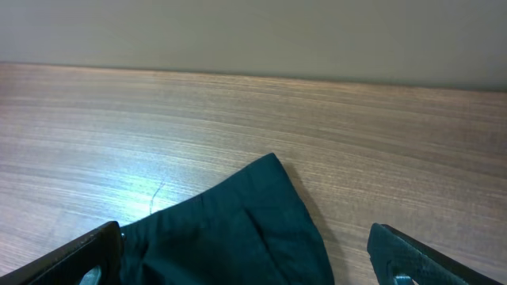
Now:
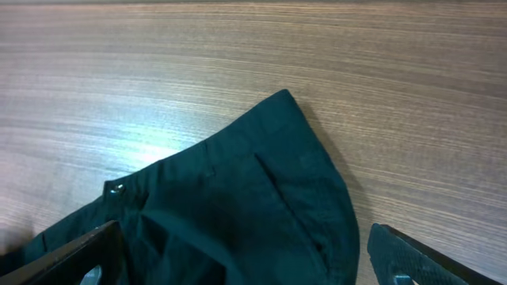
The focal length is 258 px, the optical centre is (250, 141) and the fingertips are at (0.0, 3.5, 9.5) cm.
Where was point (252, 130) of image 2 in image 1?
[243, 186]
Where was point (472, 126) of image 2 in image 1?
[426, 188]
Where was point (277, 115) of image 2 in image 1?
[265, 174]
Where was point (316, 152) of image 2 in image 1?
[297, 208]
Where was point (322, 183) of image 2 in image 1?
[301, 236]
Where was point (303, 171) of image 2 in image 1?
[286, 225]
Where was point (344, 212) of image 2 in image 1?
[321, 263]
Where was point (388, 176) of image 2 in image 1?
[359, 230]
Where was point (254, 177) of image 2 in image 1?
[244, 230]
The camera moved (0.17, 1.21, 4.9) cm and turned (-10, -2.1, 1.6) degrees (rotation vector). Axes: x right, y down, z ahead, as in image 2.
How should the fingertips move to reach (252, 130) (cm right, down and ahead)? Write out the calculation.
Same point in image 1: (243, 186)
Lens distortion: small
With the camera's turn undone = (243, 186) rotated by (10, 2.1, -1.6) degrees = (253, 141)
Parallax in y = 141 − 130 = 11 px
Pixels from centre = 141 − 141 = 0 px
Depth = (focal length × move down − pixels from centre × move ahead) ÷ parallax = (258 × 1.21 − 0 × 4.9) ÷ 11 = (312.18 − 0) ÷ 11 = 312.18 ÷ 11 = 28.4 cm
Right of the camera = (x − centre x) × depth ÷ focal length = (252 − 250) × 28.4 ÷ 258 = 0.2 cm
Down from the camera = (y − centre y) × depth ÷ focal length = (130 − 141) × 28.4 ÷ 258 = -1.2 cm
Offset = (right, down, depth) − fingertips = (0.2, -1.2, 28.4) − (0.0, 3.5, 9.5) = (0.2, -4.7, 18.9) cm
Would the fingertips close on that exact spot? no
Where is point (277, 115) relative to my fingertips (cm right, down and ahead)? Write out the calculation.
Same point in image 1: (265, 174)
Lens distortion: small
With the camera's turn undone = (265, 174) rotated by (10, 2.1, -1.6) degrees = (275, 128)
Parallax in y = 128 − 115 = 13 px
Pixels from centre = 128 − 141 = -13 px
Depth = (focal length × move down − pixels from centre × move ahead) ÷ parallax = (258 × 1.21 − (-13) × 4.9) ÷ 13 = (312.18 − (-63.7)) ÷ 13 = 375.88 ÷ 13 = 28.9 cm
Right of the camera = (x − centre x) × depth ÷ focal length = (277 − 250) × 28.9 ÷ 258 = 3.0 cm
Down from the camera = (y − centre y) × depth ÷ focal length = (115 − 141) × 28.9 ÷ 258 = -2.9 cm
Offset = (right, down, depth) − fingertips = (3.0, -2.9, 28.9) − (0.0, 3.5, 9.5) = (3.0, -6.4, 19.4) cm
Would the fingertips close on that exact spot? no
